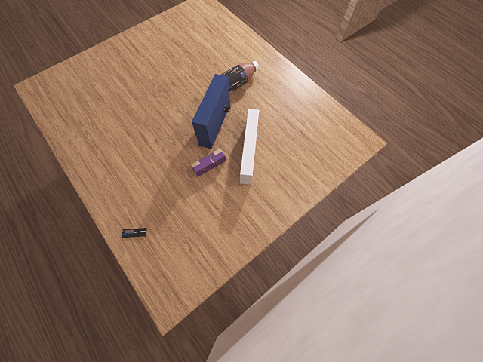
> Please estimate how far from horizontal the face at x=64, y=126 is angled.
around 0 degrees
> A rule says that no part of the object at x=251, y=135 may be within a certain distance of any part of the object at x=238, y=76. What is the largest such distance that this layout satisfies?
around 112 mm
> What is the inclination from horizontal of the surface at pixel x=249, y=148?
around 0 degrees
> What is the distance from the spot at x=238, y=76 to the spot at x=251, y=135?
around 227 mm
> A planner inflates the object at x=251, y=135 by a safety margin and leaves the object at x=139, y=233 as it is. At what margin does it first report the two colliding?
around 278 mm
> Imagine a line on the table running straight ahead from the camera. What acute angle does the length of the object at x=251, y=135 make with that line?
around 6 degrees
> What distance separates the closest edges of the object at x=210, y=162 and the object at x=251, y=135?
around 50 mm
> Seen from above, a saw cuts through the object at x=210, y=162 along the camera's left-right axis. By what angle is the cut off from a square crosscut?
around 57 degrees
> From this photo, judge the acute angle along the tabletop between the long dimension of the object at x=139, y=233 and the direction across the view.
around 4 degrees
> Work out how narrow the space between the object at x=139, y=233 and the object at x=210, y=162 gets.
around 193 mm
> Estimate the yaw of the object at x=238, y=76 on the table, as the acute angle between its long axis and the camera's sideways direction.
around 38 degrees
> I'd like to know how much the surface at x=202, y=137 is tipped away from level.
around 90 degrees
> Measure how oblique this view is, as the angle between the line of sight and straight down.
around 22 degrees
